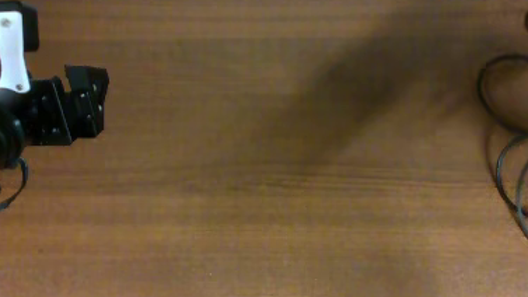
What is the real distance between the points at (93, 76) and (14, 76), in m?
0.070
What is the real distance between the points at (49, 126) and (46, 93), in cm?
3.4
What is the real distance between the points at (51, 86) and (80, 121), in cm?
4.8
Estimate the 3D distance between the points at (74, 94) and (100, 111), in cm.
3.8
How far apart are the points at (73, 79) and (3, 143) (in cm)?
9.3
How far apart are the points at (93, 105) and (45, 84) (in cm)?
4.7
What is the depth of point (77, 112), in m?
0.595
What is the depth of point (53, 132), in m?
0.587
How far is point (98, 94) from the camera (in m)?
0.637
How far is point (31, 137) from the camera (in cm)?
57.1
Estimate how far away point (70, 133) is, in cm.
58.5
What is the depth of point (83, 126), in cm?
60.1
